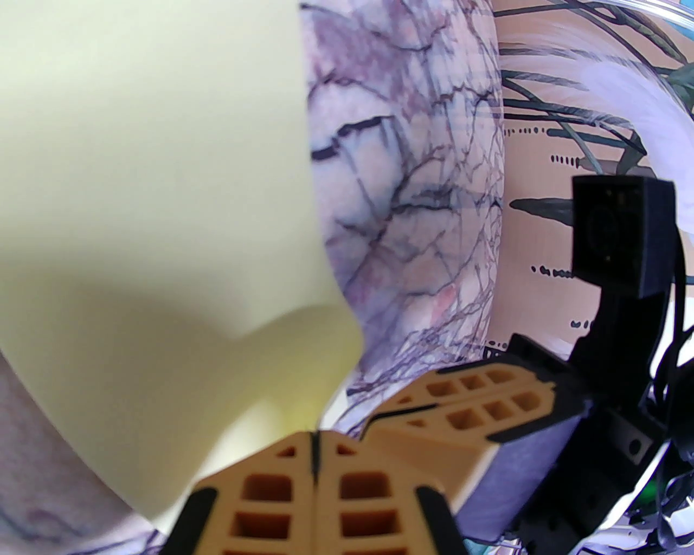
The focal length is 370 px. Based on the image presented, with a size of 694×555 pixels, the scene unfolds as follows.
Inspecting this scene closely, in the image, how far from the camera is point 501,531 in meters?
0.09

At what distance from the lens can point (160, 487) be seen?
0.08m

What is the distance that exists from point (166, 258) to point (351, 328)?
3.60 inches

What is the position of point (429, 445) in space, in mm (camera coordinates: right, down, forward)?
(32, 49, 86)

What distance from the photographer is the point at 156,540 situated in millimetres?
77

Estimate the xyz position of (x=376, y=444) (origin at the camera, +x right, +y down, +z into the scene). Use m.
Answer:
(0.018, 0.053, 0.097)

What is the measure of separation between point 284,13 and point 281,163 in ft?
0.16

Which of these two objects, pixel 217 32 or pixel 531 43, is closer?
pixel 217 32

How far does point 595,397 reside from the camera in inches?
3.42

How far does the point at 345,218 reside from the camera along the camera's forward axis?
0.434ft

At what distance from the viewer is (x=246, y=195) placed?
0.09m

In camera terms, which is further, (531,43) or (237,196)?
(531,43)

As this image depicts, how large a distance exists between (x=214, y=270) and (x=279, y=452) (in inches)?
1.86

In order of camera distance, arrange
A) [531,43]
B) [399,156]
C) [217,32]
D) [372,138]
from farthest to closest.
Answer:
[531,43], [399,156], [372,138], [217,32]

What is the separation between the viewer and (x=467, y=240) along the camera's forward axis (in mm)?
305

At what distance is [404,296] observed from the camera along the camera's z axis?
0.19 m

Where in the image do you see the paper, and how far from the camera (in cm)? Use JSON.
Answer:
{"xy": [162, 191], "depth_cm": 7.3}

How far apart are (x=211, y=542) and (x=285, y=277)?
7.9 centimetres
